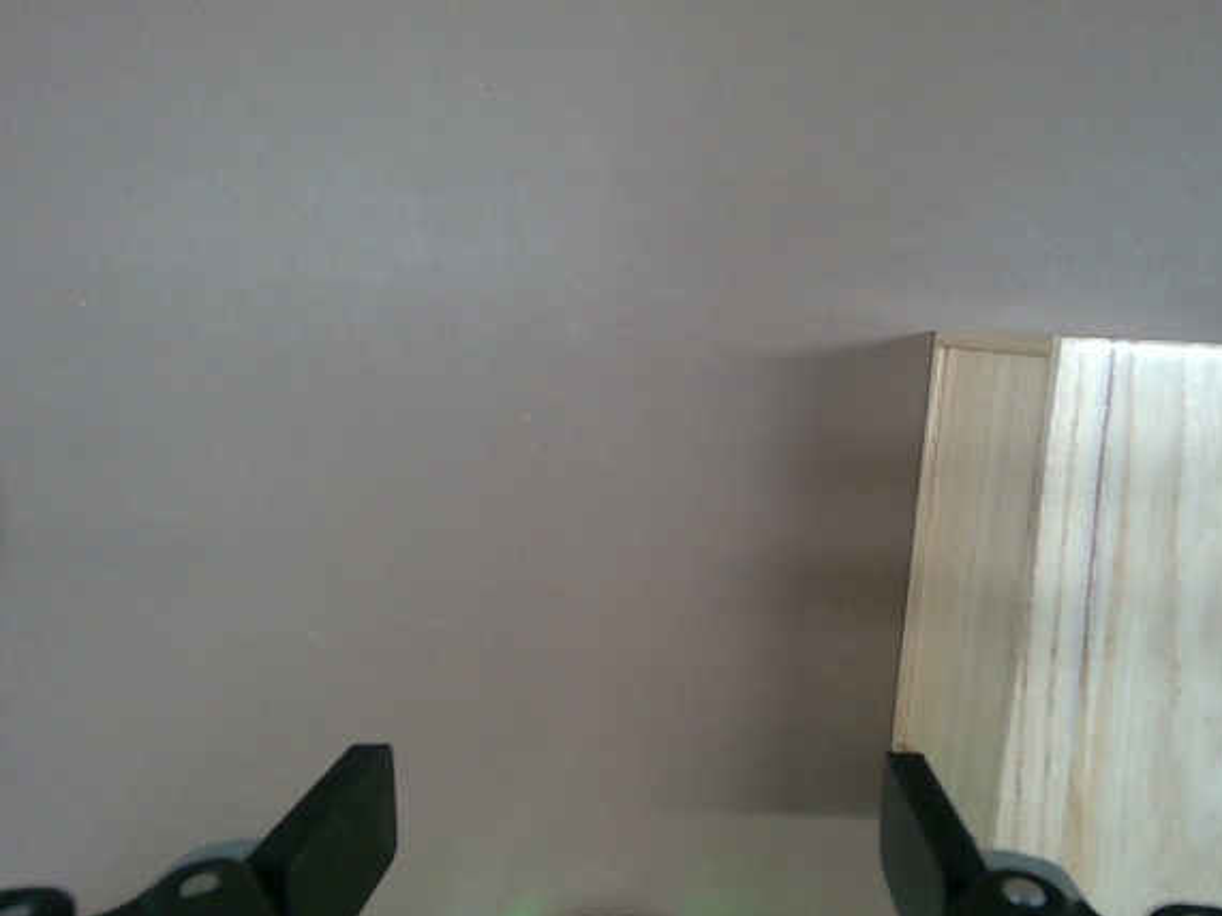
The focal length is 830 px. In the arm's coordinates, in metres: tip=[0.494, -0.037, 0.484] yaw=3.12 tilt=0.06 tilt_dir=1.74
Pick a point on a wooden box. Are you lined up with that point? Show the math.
Wooden box: at (1135, 681)
Going straight down, the gripper lands at: (671, 471)
Offset right in the image ≈ 0.260 m
Offset up in the image ≈ -0.095 m
Image right, in the arm's axes = (cos(yaw), sin(yaw)) = (cos(3.12), sin(3.12)) = (-1.000, 0.022)
Image up, in the arm's axes = (-sin(yaw), cos(yaw)) = (-0.022, -1.000)
Move = offset right * image right + offset up * image up = 0.260 * (-1.000, 0.022) + (-0.095) * (-0.022, -1.000) = (-0.258, 0.101) m
Target = tip + move = (0.494, -0.037) + (-0.258, 0.101) = (0.236, 0.064) m
Distance to move = sqrt((-0.258)^2 + 0.101^2) = 0.277 m
Lined up (within 0.02 m)? 0.277 >= 0.02, so no
